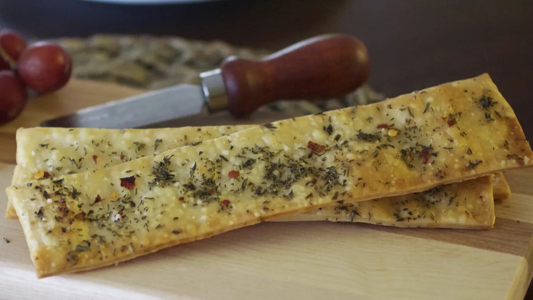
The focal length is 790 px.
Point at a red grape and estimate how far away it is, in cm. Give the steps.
Position in the image: (45, 66)
Edge pixels: (18, 63), (71, 70)
Apparent size = sqrt((71 - 18)**2 + (70 - 63)**2) = 53 px
True size ~ 2.6 cm
Depth = focal length * true size / apparent size = 790 * 2.6 / 53 = 38.8 cm
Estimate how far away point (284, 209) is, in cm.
28.8
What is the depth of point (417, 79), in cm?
41.9
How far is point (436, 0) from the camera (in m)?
0.481
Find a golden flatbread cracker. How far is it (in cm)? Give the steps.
Position in the image: (109, 148)
Edge pixels: (16, 151), (505, 181)
Apparent size = sqrt((505 - 16)**2 + (181 - 151)**2) = 490 px
True size ~ 19.4 cm
Depth = focal length * true size / apparent size = 790 * 19.4 / 490 = 31.3 cm
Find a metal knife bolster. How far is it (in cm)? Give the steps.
Position in the image: (213, 90)
Edge pixels: (209, 70), (218, 111)
Apparent size = sqrt((218 - 209)**2 + (111 - 70)**2) = 42 px
True size ~ 1.9 cm
Depth = focal length * true size / apparent size = 790 * 1.9 / 42 = 35.7 cm
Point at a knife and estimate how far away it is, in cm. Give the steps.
Position in the image: (240, 85)
Edge pixels: (41, 125), (366, 58)
Apparent size = sqrt((366 - 41)**2 + (125 - 58)**2) = 332 px
True size ~ 15.1 cm
Depth = focal length * true size / apparent size = 790 * 15.1 / 332 = 35.9 cm
